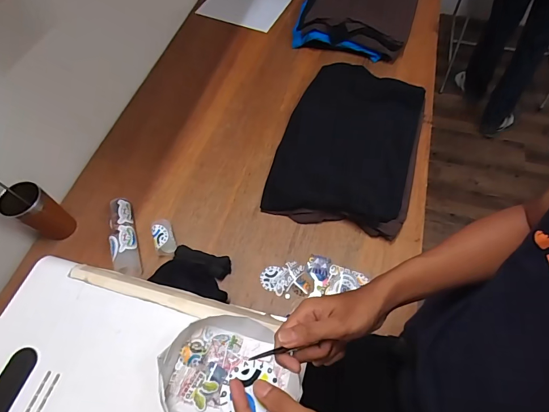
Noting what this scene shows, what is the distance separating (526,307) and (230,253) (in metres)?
0.60

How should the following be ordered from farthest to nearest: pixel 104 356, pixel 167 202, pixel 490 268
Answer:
1. pixel 167 202
2. pixel 104 356
3. pixel 490 268

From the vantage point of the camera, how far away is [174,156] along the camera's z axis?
0.95m

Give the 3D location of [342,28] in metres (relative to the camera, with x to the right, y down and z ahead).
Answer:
(0.218, -0.566, 1.056)

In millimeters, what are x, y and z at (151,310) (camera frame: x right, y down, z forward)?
(-202, 173, 574)

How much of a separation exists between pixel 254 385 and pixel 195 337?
0.807 feet

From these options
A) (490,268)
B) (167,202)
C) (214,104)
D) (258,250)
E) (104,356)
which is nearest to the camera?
(490,268)

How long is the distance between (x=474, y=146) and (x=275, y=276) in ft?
5.63

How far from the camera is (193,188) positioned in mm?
904

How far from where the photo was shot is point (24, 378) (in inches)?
21.27

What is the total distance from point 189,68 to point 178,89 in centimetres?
8.9

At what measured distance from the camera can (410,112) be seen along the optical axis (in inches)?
36.87

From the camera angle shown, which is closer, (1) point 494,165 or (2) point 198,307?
(2) point 198,307

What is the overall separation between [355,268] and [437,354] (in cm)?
33.3

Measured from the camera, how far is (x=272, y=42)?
1155 millimetres

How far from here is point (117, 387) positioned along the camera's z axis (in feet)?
1.74

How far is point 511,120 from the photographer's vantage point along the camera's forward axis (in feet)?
6.41

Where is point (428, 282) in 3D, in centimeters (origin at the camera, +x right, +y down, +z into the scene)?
(18.7, 9.3, 39.3)

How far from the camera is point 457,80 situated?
217.9 cm

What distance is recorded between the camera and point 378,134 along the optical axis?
932mm

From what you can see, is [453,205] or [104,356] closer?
[104,356]

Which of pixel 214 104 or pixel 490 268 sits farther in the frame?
pixel 214 104

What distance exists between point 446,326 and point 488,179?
1.71 m
